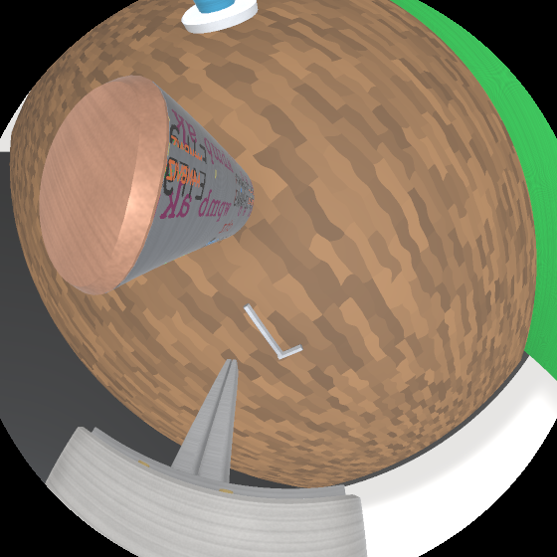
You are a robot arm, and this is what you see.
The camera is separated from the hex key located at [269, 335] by 17.1 centimetres.
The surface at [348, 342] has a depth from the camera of 17.7 centimetres.
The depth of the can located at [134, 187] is 2.7 centimetres.
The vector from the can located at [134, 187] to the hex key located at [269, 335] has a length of 16.1 centimetres.
